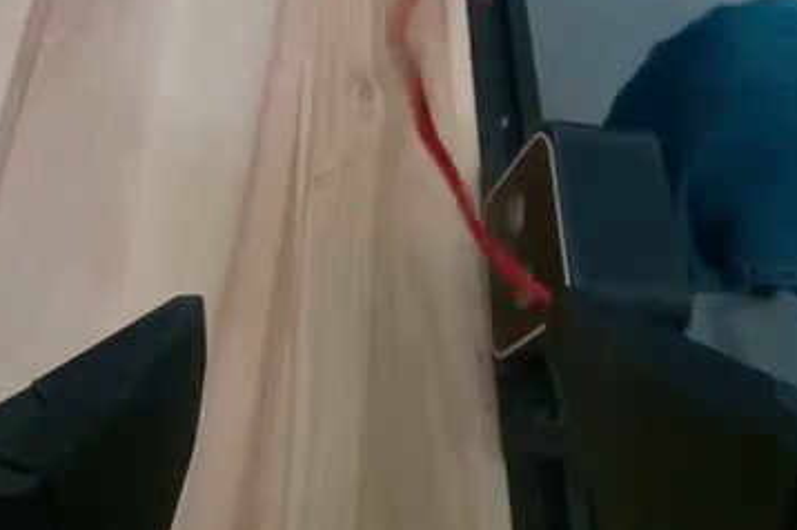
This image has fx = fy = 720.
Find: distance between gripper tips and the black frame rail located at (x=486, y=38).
around 151 mm
